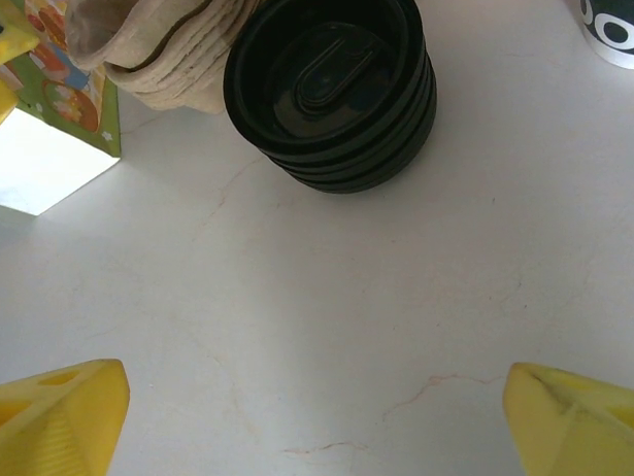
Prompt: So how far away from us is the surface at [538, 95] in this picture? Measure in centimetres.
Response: roughly 19.0 cm

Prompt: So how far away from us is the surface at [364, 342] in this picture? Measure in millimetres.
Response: roughly 195 mm

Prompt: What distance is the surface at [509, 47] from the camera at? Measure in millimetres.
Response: roughly 203 mm

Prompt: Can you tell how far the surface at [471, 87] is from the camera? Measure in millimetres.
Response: roughly 206 mm

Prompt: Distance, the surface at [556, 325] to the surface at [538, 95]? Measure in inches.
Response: roughly 4.2 in

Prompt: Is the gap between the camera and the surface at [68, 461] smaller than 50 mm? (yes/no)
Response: no

